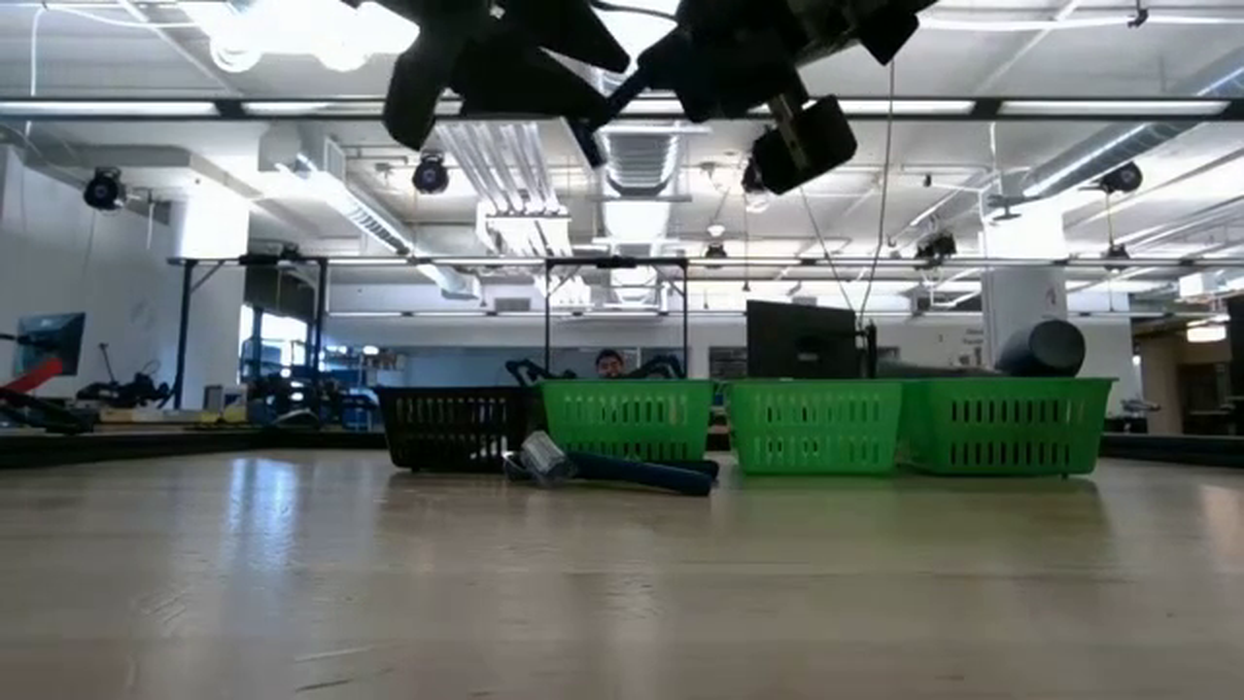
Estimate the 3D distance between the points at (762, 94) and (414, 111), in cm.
19.7
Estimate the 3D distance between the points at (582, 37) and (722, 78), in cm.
8.4
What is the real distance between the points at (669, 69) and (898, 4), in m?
0.196
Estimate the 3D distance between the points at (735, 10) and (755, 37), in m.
0.035
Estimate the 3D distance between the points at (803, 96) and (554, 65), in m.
0.148
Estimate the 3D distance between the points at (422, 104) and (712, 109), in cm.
22.5
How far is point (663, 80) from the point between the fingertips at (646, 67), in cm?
1.2
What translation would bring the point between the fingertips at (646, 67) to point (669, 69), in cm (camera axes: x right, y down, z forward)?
1.2, 0.2, -0.3
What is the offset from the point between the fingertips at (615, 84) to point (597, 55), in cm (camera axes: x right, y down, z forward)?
-1.0, -2.1, 1.0
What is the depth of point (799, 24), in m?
0.362
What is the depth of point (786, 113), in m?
0.379
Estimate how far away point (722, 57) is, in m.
0.341
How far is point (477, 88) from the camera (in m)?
0.312
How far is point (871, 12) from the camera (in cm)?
40.9
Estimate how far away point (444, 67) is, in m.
0.264
